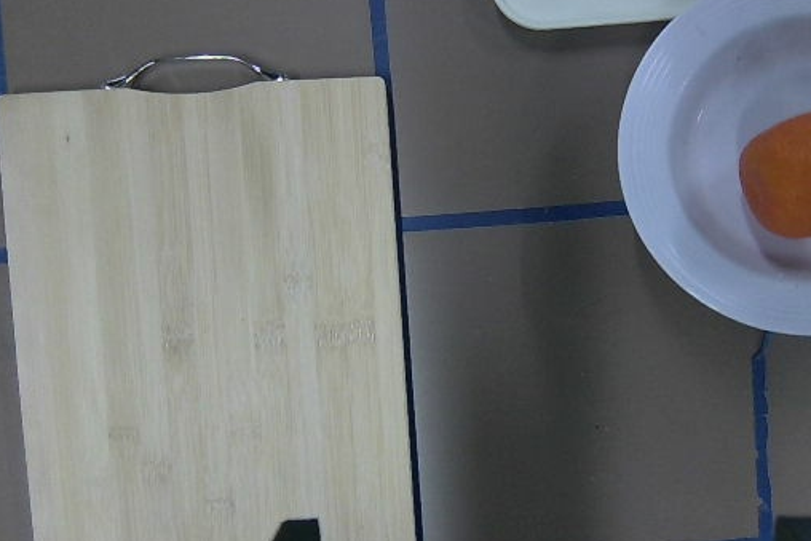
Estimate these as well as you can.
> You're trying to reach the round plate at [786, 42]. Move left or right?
Right for the round plate at [786, 42].
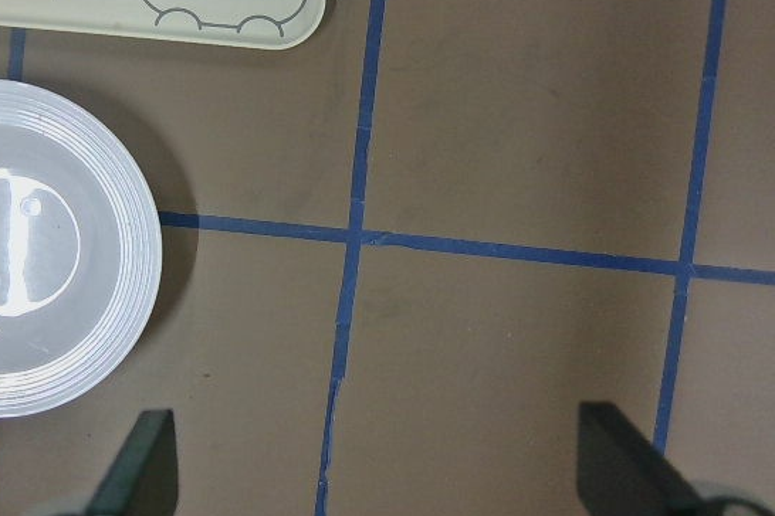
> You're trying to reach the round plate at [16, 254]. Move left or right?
Left for the round plate at [16, 254].
